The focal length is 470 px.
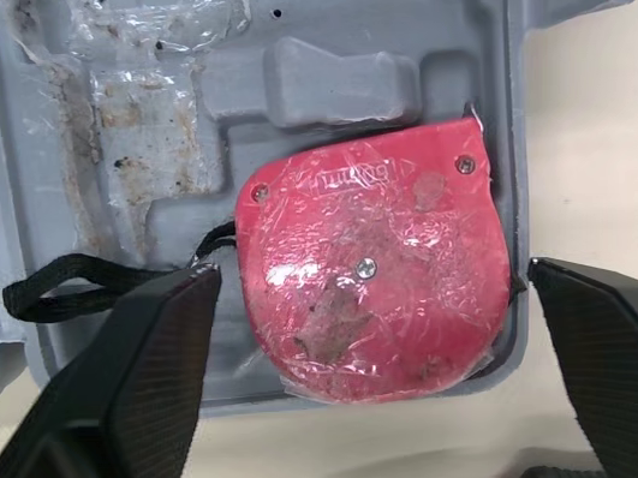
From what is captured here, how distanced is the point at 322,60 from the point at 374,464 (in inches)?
4.71

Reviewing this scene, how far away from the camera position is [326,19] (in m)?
0.116

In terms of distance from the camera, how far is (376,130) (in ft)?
0.373

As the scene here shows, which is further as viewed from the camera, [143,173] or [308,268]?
[143,173]

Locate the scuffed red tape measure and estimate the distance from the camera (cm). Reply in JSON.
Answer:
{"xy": [375, 273], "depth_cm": 10.1}

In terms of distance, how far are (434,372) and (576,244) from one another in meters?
0.067

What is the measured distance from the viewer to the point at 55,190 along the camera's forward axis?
0.398ft

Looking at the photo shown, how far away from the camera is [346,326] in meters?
0.101

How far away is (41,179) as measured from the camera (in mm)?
121

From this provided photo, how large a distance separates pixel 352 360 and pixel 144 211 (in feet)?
0.225

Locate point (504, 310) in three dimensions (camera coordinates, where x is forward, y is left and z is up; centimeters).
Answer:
(10.1, -4.0, -1.5)

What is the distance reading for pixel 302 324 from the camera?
102 millimetres

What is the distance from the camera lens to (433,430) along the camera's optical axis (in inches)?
5.73

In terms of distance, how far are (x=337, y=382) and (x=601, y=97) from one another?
0.351ft

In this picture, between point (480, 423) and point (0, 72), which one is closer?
point (0, 72)

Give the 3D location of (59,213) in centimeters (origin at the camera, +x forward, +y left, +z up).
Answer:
(12.2, 6.7, 0.7)

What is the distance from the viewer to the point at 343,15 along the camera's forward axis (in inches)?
4.57

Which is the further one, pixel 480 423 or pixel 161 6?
pixel 480 423
